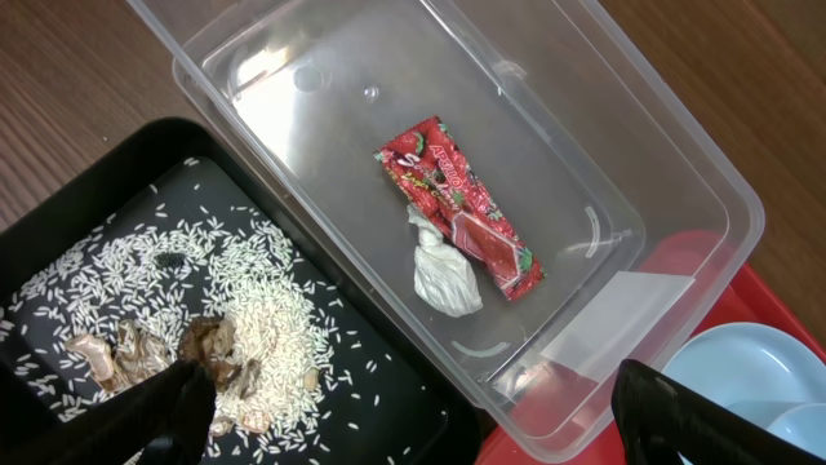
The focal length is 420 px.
### I'd like the real length of the red wrapper, please. [m] A rough figure will do. Just the number.
0.13

### Do you think the red wrapper or the red serving tray at pixel 750,302 is closer to the camera?
red wrapper

### Tell me the distance between the black tray at pixel 422,419 and the red serving tray at pixel 750,302. [m] A rough figure will do. Just the number.
0.27

